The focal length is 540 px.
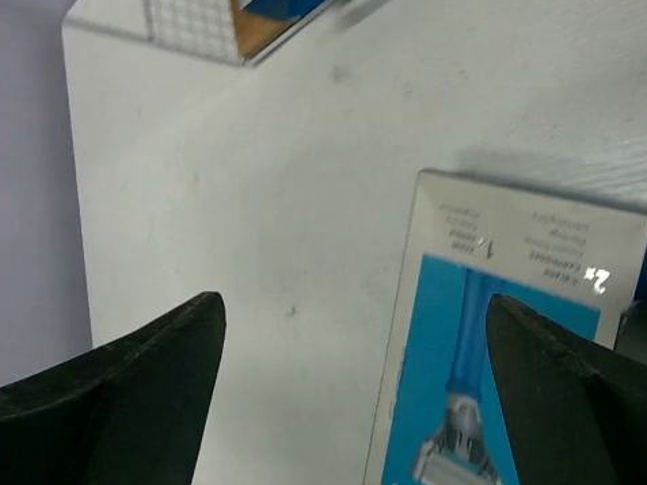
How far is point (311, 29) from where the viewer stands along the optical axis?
1.205 ft

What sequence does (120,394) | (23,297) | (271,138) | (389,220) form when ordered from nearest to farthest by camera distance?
1. (120,394)
2. (389,220)
3. (271,138)
4. (23,297)

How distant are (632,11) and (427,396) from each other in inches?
7.92

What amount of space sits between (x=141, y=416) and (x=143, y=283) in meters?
0.50

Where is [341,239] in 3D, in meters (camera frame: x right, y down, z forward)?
(0.012, -0.002, 0.355)

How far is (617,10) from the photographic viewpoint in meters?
0.22

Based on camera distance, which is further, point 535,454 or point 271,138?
point 271,138

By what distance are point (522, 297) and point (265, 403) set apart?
259mm

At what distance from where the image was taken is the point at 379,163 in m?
0.33

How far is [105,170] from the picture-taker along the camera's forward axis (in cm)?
63.1

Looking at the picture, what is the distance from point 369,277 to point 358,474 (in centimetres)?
13.3

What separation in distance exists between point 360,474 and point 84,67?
578 mm

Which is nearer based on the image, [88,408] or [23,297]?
[88,408]

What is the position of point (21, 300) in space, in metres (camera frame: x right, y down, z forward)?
(-0.372, 0.071, 0.678)

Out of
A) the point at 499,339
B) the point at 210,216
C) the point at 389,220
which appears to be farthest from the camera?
the point at 210,216

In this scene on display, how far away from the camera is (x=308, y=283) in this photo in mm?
382

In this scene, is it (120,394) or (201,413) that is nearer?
(120,394)

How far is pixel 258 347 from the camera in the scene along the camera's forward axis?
16.90 inches

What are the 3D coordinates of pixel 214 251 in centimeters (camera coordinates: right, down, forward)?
(-9.3, 0.7, 46.8)

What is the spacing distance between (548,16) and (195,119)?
32.4cm

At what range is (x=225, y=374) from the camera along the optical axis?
18.34 inches

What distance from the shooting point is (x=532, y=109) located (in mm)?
254

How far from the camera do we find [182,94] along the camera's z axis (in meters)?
0.50
